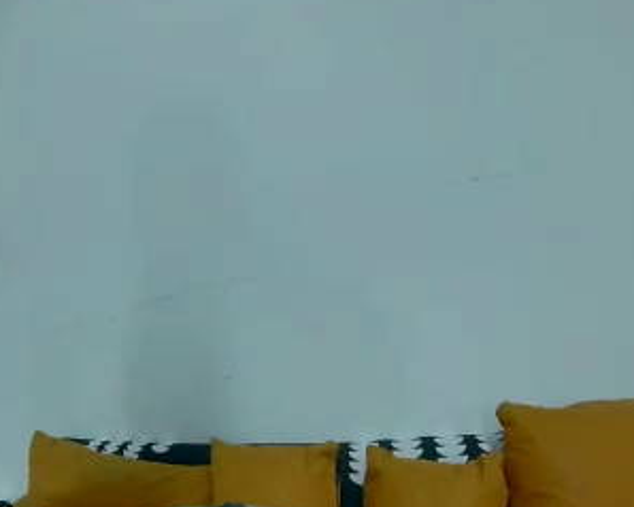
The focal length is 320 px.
Determine whether the spot at column 179, row 356 is located at a distance greater than 200mm from the camera.

Yes

Determine whether the spot at column 207, row 143 is located at a distance greater than 200mm from the camera.

Yes

Determine whether the spot at column 30, row 388 is located at a distance greater than 1300mm from the camera.

No

Determine whether the spot at column 139, row 480 is located at a distance greater than 200mm from the camera.

Yes

Determine whether the spot at column 207, row 77 is located at a distance greater than 240mm from the camera.

Yes

Determine whether the spot at column 339, row 367 is located at a distance greater than 900mm from the camera.

No

Does the spot at column 45, row 113 sit beyond the 1000mm mark from the camera?

No

Measure the spot at column 339, row 367 to the spot at column 45, row 113, straight line. I need it in millimeters. No need to be exact.

799mm

